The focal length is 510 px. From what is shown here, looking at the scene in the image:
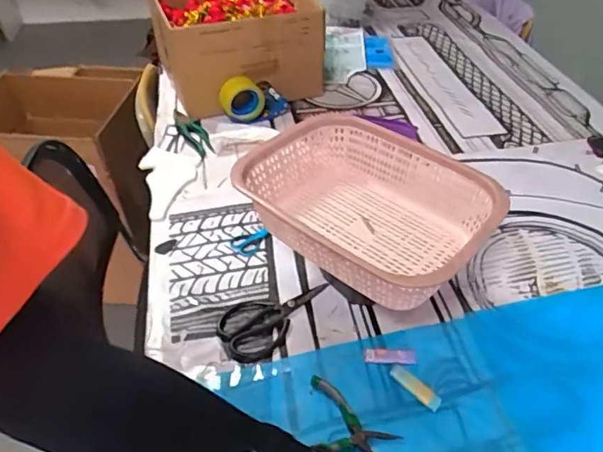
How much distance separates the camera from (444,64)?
1.731m

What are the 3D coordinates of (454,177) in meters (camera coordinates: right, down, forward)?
(0.246, -0.078, 0.796)

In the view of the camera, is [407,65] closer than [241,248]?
No

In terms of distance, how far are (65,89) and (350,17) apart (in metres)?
1.073

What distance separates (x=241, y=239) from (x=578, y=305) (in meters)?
0.618

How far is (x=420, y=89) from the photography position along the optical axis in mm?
1579

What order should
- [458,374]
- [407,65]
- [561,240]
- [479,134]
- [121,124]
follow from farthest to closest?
[407,65], [121,124], [479,134], [561,240], [458,374]

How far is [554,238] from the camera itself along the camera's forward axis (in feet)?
3.158

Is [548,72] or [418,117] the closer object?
[418,117]

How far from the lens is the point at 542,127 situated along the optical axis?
133.3 cm

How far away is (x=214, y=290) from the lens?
895 mm

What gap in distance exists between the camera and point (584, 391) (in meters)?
0.702

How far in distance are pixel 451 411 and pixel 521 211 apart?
0.511m

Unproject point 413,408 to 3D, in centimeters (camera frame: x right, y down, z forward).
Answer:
(15.7, 25.2, 70.2)

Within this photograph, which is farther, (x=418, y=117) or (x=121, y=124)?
(x=121, y=124)

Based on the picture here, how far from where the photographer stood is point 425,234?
811mm

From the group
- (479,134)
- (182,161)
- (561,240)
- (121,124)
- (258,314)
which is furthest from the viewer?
(121,124)

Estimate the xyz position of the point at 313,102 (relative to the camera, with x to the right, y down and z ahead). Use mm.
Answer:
(36, -354, 1450)

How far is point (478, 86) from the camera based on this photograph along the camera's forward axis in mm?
1585

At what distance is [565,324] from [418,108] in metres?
0.847

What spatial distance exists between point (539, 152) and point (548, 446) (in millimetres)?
808

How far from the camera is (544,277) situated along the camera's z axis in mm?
877

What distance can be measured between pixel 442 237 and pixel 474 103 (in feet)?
2.725
